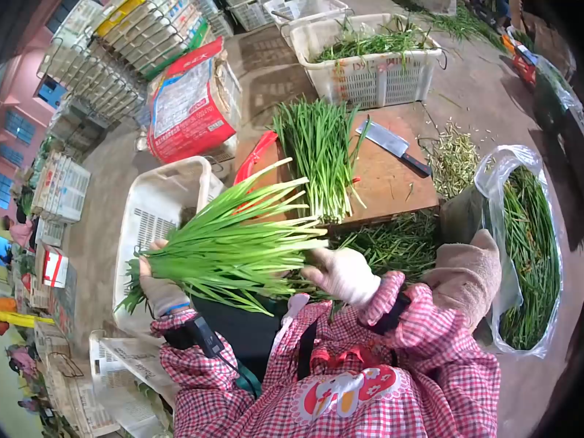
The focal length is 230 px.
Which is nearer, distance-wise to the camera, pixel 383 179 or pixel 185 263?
pixel 185 263

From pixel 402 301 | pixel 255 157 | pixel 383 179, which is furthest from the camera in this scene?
pixel 255 157

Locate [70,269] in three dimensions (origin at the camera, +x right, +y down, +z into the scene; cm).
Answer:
(-248.5, 60.9, 155.4)

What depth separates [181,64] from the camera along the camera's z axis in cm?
99.3

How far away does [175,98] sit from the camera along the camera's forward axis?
836mm

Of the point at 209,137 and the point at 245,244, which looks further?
the point at 209,137

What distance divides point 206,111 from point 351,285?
31.50 inches

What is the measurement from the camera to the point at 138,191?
2.748ft

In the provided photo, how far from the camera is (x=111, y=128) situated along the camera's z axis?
6.258ft

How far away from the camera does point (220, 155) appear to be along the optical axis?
40.88 inches

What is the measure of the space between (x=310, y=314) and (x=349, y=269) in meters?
0.259

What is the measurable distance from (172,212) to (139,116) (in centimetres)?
56.6

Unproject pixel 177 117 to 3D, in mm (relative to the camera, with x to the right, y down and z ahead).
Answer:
(-483, -439, 806)

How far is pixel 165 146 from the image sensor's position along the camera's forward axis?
853 mm

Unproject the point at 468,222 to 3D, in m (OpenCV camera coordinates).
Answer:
(0.528, 0.013, 0.514)

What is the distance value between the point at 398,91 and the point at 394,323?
3.473ft

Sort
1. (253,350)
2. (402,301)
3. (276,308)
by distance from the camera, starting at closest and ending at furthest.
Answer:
(402,301)
(253,350)
(276,308)

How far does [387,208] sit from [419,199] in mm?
103

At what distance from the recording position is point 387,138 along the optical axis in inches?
24.52

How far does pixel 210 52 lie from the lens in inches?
39.19

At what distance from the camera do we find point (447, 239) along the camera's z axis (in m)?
0.624

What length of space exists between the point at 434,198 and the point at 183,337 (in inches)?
26.55

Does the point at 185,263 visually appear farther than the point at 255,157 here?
No
